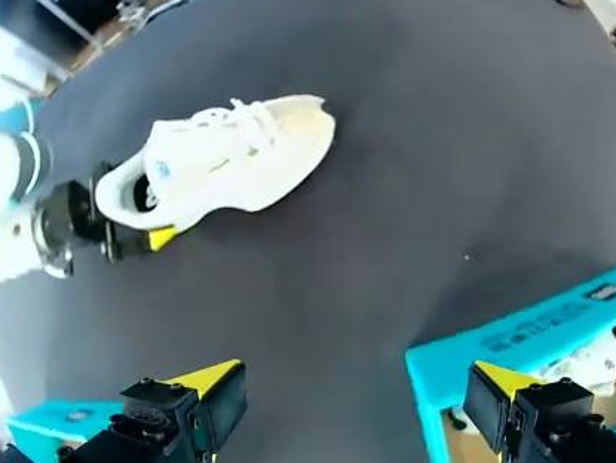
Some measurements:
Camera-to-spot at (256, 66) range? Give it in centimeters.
40.0
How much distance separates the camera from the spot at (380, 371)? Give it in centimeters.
34.3
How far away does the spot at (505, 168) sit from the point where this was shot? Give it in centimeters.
33.7
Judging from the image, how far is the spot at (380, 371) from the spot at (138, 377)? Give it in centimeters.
36.1
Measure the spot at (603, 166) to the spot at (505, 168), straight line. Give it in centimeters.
19.3
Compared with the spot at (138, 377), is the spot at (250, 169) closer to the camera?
Yep
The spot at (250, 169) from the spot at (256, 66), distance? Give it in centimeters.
19.3
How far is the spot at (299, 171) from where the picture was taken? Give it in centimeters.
34.2
